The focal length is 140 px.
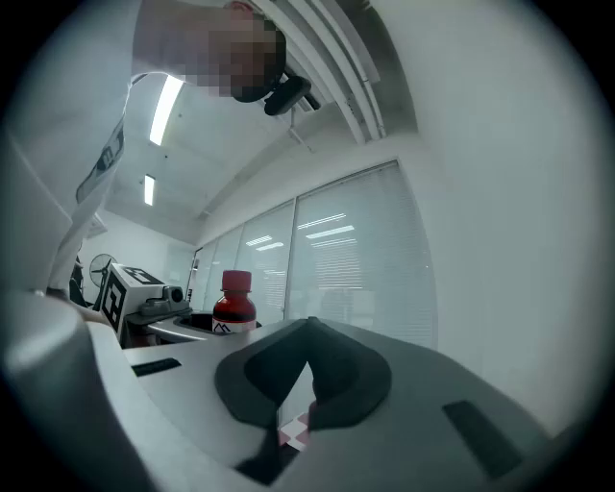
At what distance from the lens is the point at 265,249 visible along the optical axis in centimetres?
158.4

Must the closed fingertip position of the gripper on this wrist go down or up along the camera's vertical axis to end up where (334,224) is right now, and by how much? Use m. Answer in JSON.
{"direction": "up", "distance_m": 0.224}

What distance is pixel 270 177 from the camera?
208.3 centimetres

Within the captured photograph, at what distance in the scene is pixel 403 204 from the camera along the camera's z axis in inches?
35.39

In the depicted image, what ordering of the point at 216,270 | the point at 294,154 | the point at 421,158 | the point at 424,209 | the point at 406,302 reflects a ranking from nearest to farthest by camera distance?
1. the point at 406,302
2. the point at 424,209
3. the point at 421,158
4. the point at 294,154
5. the point at 216,270

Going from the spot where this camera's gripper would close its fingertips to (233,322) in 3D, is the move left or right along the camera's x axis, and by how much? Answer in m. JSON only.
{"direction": "left", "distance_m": 0.062}

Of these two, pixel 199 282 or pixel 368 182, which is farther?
pixel 199 282

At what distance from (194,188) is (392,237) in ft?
11.941

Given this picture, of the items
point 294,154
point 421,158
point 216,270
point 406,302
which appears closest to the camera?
point 406,302

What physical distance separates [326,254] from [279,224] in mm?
724

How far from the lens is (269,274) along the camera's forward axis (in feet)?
4.667

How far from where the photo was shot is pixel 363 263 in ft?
3.076

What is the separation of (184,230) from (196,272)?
1.224 meters

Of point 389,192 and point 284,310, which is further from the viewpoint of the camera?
point 284,310

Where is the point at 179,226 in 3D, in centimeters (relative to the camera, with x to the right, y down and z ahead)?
(-330.8, -48.1, 296.7)

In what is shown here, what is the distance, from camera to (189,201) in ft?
9.350

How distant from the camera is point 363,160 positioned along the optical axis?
1.199 m

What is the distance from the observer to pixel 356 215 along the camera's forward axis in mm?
1090

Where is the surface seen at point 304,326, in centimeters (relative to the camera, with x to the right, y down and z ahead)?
(-0.3, 6.0, 9.8)

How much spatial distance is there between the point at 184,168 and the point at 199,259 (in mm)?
2009

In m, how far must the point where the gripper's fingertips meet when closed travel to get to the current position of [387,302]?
0.866

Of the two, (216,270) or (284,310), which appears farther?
(216,270)

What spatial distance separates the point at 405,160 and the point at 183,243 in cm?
442.5

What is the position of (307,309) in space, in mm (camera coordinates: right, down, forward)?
(-14, 498, 1059)

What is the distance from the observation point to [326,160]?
1.490 meters

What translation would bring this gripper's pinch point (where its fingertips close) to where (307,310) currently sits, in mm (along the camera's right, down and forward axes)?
(1, 449, 944)

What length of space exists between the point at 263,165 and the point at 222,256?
1.716 metres
